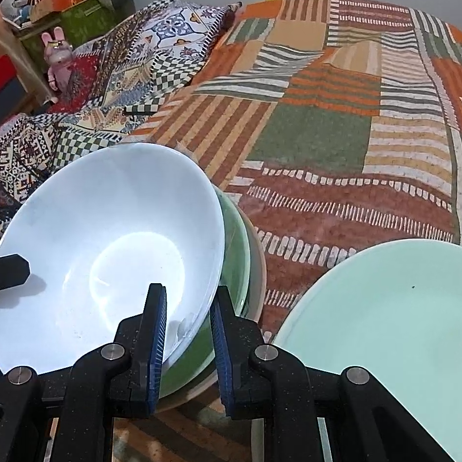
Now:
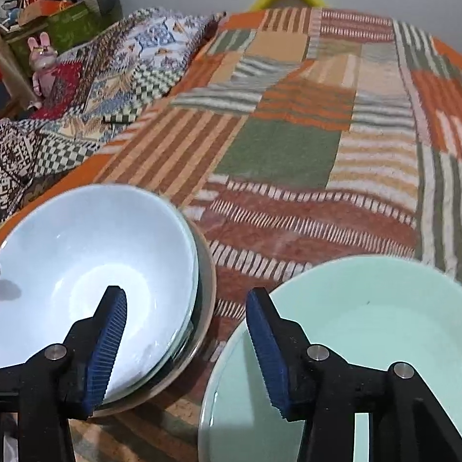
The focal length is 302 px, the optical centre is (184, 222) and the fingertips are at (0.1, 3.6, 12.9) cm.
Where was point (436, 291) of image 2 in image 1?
out of view
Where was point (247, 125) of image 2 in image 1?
[277, 111]
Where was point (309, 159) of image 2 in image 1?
[342, 144]
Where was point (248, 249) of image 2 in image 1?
[289, 235]
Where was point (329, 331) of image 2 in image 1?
[379, 317]
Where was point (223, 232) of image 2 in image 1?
[263, 218]
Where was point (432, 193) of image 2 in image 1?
out of view
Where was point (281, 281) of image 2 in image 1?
[327, 267]
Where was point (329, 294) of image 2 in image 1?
[376, 278]
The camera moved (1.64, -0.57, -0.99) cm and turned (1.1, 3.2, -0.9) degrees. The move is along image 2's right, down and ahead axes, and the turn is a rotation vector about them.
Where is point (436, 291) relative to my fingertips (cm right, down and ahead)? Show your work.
In image 1: out of view, so can't triangulate
Estimated depth ≈ 13.9 cm
Right of the camera ≈ 16.2 cm
Down from the camera ≈ 4.4 cm
Offset = (right, down, depth) - fingertips = (16.2, 4.4, 13.9) - (0.1, 3.6, 12.9) = (16.1, 0.8, 1.0) cm
Between the fingers? no
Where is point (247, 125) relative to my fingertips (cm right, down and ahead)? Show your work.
In image 1: (277, 111)
Lens distortion: too large to triangulate
Estimated depth ≈ 32.4 cm
Right of the camera ≈ 7.1 cm
Down from the camera ≈ -11.0 cm
Offset = (right, down, depth) - fingertips = (7.1, -11.0, 32.4) - (0.1, 3.6, 12.9) = (7.0, -14.6, 19.5) cm
Between the fingers? no
